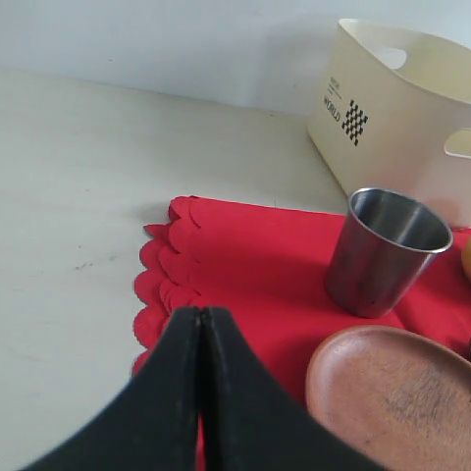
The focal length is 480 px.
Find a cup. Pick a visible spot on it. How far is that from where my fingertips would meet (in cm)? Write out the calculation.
Where the fingertips would meet: at (206, 342), depth ~ 12.0 cm
Cup: at (386, 250), depth ~ 33.0 cm
Forward = object depth - fingertip depth = 33.0 - 12.0 = 21.0 cm
Right of the fingertips ~ 12.5 cm
Down from the fingertips ~ -0.7 cm
Distance = sqrt(forward**2 + right**2 + down**2) = sqrt(21.0**2 + 12.5**2 + (-0.7)**2) = 24.4 cm
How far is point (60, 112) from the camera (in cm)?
54.5
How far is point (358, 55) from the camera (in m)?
0.51
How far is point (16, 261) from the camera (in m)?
0.35
